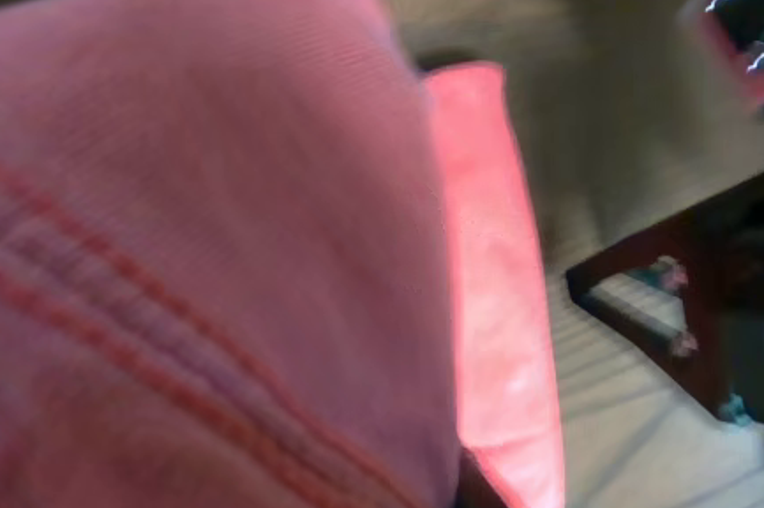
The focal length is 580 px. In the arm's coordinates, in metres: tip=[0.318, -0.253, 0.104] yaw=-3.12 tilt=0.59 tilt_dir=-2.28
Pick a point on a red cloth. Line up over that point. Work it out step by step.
Red cloth: at (140, 306)
Where the gripper would land: (388, 477)
Error right in the image: about -0.037 m
Error up in the image: about 0.025 m
Image right, in the arm's axes = (cos(yaw), sin(yaw)) = (cos(-3.12), sin(-3.12)) = (-1.000, -0.022)
Image up, in the arm's axes = (-sin(yaw), cos(yaw)) = (0.022, -1.000)
Move = error right * image right + error up * image up = -0.037 * (-1.000, -0.022) + 0.025 * (0.022, -1.000) = (0.038, -0.024) m
Target = tip + move = (0.318, -0.253) + (0.038, -0.024) = (0.356, -0.277) m
Distance to move = sqrt(0.038^2 + (-0.024)^2) = 0.045 m
Lined up already (within 0.02 m)? 0.045 >= 0.02, so no
